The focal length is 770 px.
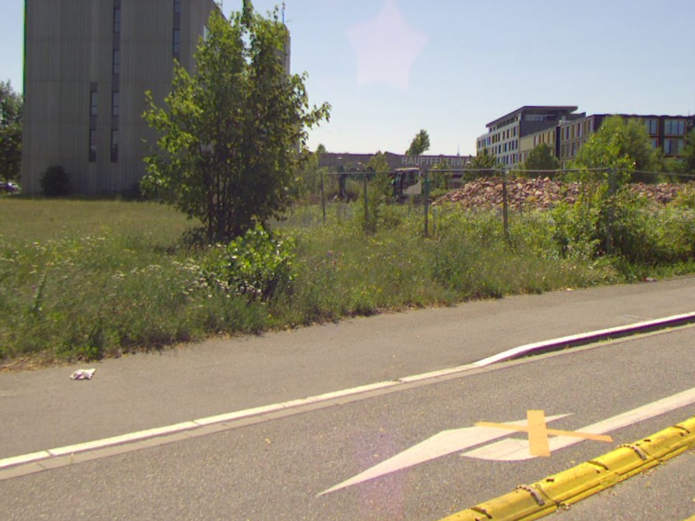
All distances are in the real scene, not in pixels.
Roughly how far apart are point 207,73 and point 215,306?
10126mm

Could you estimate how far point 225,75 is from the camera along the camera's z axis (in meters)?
15.3

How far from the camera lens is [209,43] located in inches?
642

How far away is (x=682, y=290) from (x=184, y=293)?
26.7 feet

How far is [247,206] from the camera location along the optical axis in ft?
52.3

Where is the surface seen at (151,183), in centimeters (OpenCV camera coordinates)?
(-406, -155, 1572)

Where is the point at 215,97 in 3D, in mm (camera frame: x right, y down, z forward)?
(-2752, -3277, 15736)

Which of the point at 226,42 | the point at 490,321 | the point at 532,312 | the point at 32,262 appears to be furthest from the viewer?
the point at 226,42

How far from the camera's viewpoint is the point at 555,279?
12.4 m

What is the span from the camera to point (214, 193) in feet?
58.8

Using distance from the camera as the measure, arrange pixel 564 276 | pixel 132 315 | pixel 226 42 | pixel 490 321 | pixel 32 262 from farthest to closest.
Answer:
pixel 226 42
pixel 564 276
pixel 32 262
pixel 490 321
pixel 132 315

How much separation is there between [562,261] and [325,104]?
6154mm

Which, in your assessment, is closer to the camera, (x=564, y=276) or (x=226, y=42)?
(x=564, y=276)

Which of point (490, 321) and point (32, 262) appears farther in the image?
point (32, 262)

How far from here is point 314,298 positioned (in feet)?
29.6

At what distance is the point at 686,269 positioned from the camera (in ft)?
50.4

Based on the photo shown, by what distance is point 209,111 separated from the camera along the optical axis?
15901 mm

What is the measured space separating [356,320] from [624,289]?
216 inches

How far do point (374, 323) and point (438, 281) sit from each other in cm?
238

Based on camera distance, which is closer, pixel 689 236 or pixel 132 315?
pixel 132 315

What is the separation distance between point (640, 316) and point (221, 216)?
9.51 metres

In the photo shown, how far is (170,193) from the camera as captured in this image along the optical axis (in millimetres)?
15958

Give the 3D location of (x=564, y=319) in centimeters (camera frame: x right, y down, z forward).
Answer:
(256, 66, 924)
